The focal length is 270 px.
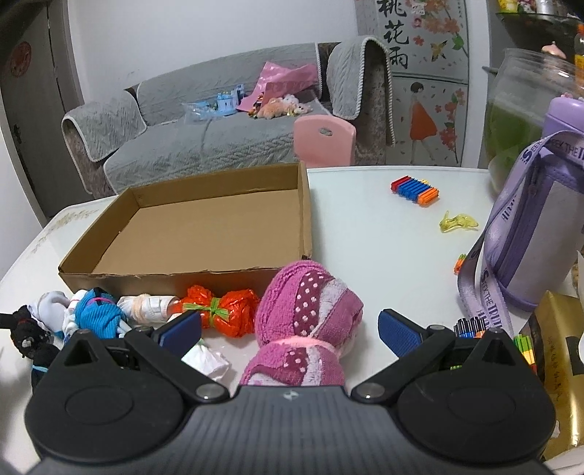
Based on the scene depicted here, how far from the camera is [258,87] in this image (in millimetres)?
1300

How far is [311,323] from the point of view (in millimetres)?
159

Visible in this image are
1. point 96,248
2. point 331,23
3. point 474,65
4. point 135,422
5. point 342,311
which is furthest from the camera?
point 331,23

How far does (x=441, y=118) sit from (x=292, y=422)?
4.788ft

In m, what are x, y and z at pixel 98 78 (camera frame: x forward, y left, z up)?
(1.315, 1.399, 1.245)

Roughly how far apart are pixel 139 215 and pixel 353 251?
0.357m

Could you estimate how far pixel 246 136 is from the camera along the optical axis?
3.393 feet

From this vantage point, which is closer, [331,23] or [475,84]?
[475,84]

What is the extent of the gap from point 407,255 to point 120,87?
2.077 m

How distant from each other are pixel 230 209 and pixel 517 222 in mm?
361

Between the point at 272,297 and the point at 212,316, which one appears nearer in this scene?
the point at 272,297

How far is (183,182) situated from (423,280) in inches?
14.90

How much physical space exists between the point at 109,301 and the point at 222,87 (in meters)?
1.498

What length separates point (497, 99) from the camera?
25.9 centimetres

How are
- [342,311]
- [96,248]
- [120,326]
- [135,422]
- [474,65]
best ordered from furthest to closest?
[474,65] > [96,248] > [120,326] > [342,311] > [135,422]

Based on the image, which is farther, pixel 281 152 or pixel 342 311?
pixel 281 152

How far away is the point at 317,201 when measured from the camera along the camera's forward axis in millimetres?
390

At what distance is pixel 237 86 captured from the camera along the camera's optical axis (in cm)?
133.0

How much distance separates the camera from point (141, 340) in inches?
3.03

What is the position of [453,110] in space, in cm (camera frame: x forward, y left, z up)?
(105.5, -82.5, 69.0)

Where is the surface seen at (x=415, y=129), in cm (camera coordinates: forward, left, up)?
(114.4, -62.2, 58.1)

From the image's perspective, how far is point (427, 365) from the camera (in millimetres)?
65

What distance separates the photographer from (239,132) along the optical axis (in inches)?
41.51
